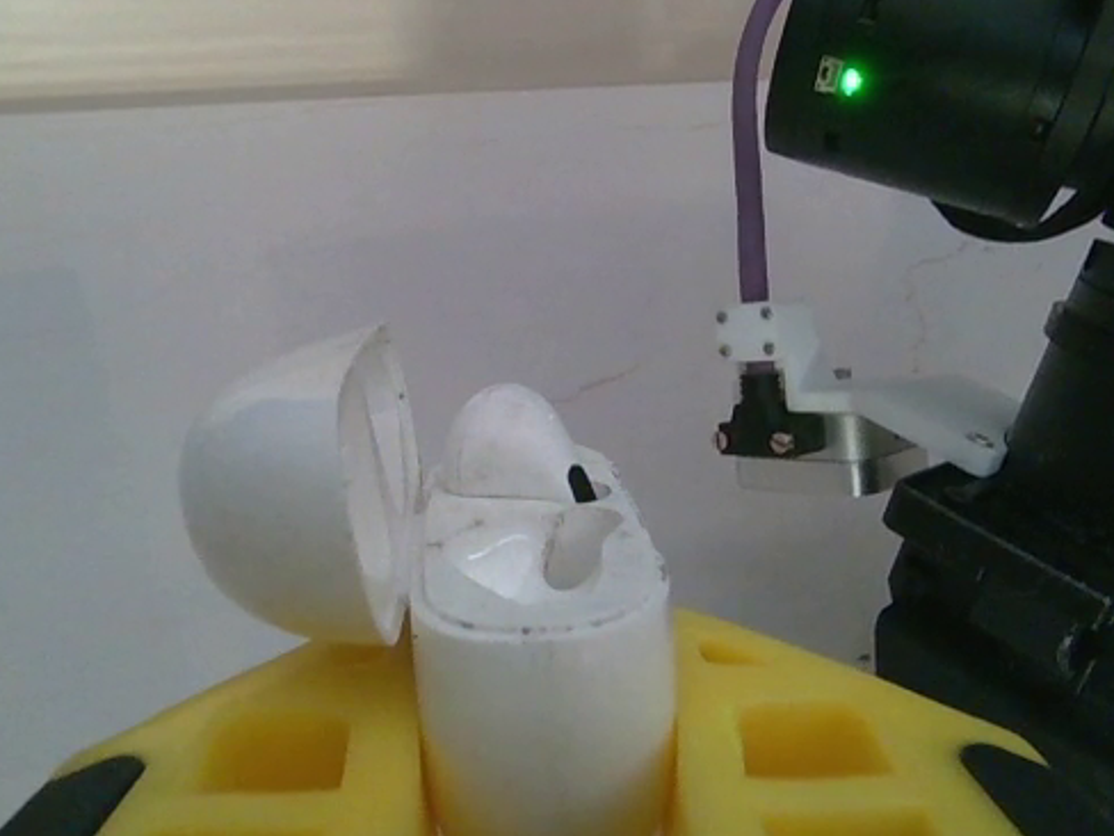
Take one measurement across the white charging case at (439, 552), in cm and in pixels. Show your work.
Real span ~ 4.4 cm
Edge pixels: (272, 364), (662, 803)
Span in the image = sqrt((662 - 272)**2 + (803 - 364)**2) = 587 px
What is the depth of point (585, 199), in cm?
47.6
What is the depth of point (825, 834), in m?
0.057
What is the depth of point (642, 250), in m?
0.440
